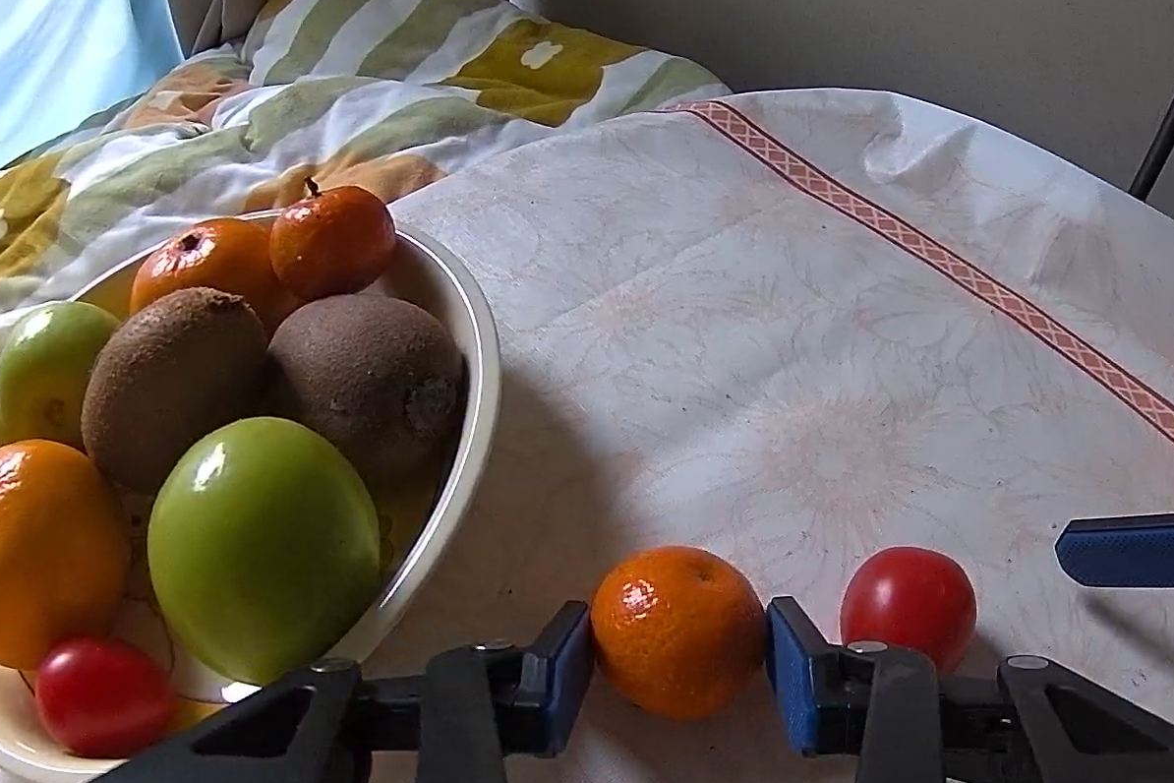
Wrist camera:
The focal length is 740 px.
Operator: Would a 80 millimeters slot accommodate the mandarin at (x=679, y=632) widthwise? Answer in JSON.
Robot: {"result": true}
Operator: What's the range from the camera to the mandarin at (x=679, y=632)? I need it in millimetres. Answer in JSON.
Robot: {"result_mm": 132}
